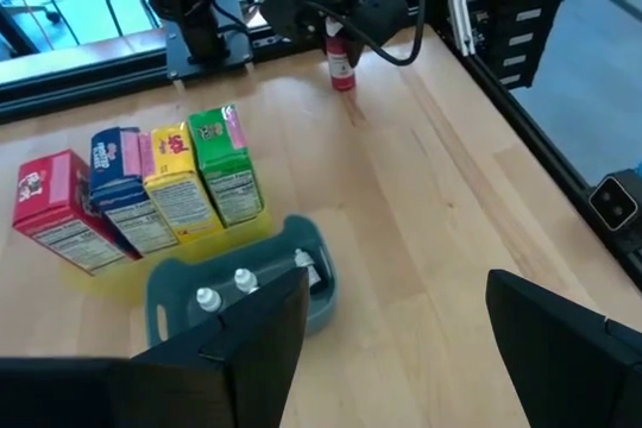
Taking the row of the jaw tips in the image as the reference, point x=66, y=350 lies below it.
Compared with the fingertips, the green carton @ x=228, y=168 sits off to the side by 0.120 m to the left.
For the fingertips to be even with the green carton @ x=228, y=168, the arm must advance 0.213 m.
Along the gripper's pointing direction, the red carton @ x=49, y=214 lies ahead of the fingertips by 0.177 m.
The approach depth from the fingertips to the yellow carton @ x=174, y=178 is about 0.197 m.
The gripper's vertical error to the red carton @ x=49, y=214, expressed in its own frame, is 0.042 m down.
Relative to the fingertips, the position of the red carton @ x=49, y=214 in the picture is higher.
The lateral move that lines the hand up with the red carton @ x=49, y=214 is 0.249 m to the left.
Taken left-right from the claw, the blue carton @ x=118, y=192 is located 0.200 m to the left.
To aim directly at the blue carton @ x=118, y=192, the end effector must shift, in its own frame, down.
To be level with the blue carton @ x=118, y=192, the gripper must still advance 0.189 m.
